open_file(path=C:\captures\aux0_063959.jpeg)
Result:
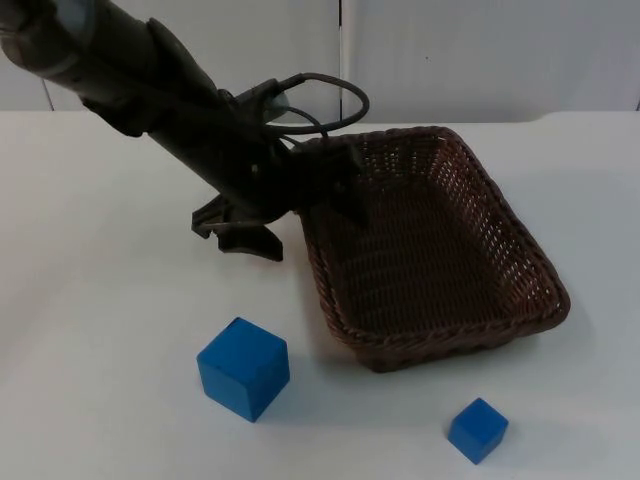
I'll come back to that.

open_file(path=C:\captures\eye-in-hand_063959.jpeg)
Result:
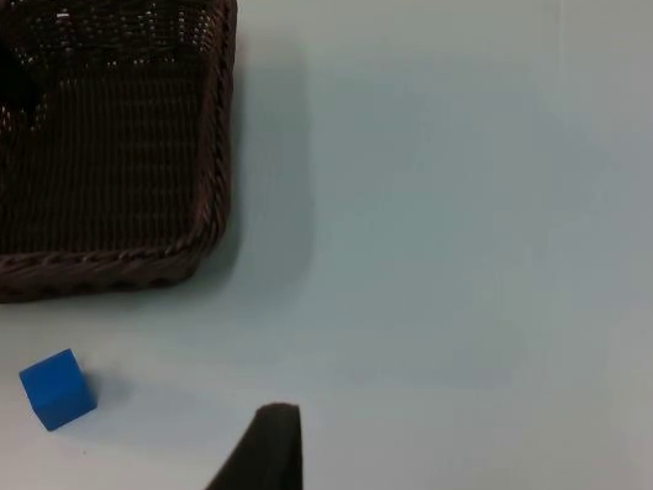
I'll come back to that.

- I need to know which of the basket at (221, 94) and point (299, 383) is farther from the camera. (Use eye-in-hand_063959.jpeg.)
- the basket at (221, 94)
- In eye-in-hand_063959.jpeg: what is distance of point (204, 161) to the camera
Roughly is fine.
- about 19 in
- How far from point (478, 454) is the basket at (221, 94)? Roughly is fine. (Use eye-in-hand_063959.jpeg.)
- about 11 in
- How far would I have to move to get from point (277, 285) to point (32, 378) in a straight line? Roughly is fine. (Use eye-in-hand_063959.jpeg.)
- about 6 in
